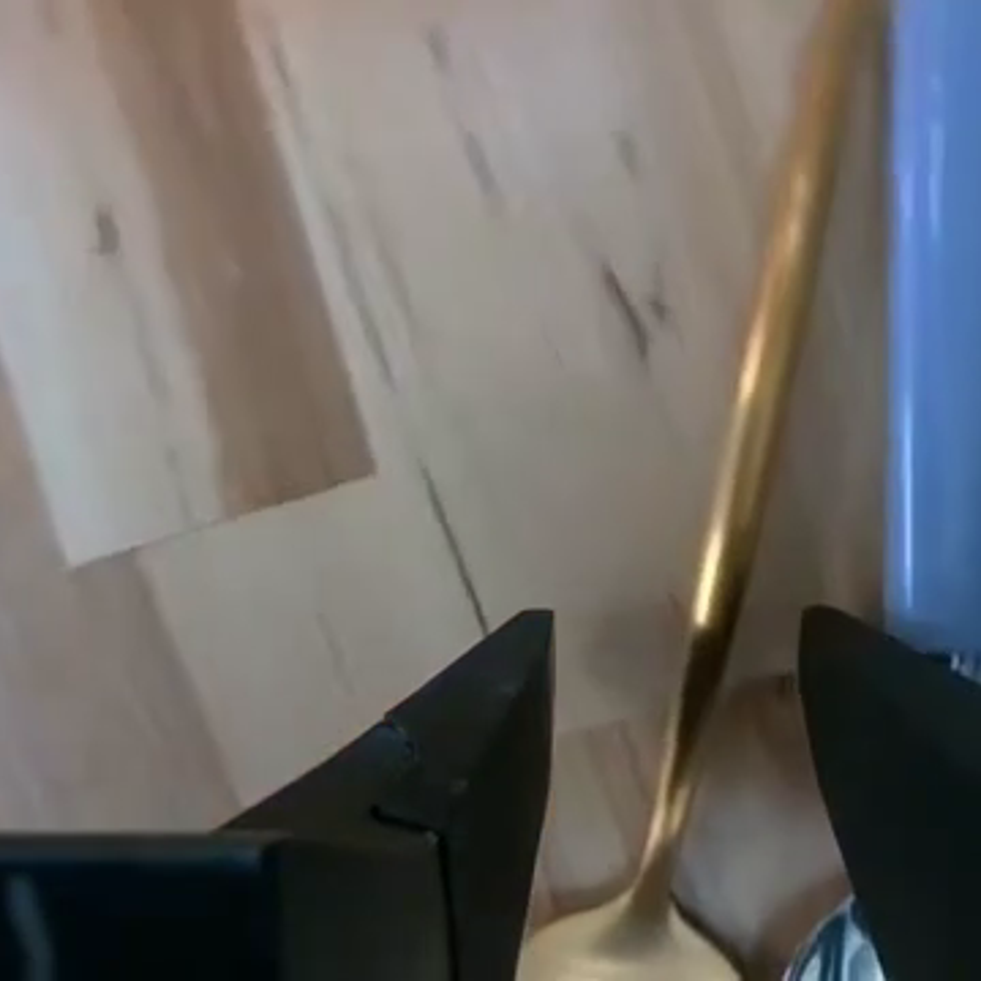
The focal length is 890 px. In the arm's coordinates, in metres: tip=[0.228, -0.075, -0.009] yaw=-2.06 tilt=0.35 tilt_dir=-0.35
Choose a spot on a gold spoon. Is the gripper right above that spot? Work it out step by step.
Gold spoon: at (633, 938)
Spot straight below the gripper: (685, 646)
Gap right in the image ≈ -0.007 m
Gap up in the image ≈ -0.039 m
Image right, in the arm's axes = (cos(yaw), sin(yaw)) = (cos(-2.06), sin(-2.06)) = (-0.470, -0.883)
Image up, in the arm's axes = (-sin(yaw), cos(yaw)) = (0.883, -0.470)
Move = gap right × image right + gap up × image up = -0.007 × (-0.470, -0.883) + (-0.039) × (0.883, -0.470) = (-0.031, 0.025) m
Goal = tip + move = (0.228, -0.075) + (-0.031, 0.025) = (0.197, -0.050) m
Length of the move = √((-0.031)² + 0.025²) = 0.040 m
Lined up (within 0.02 m)? 0.040 ≥ 0.02, so no
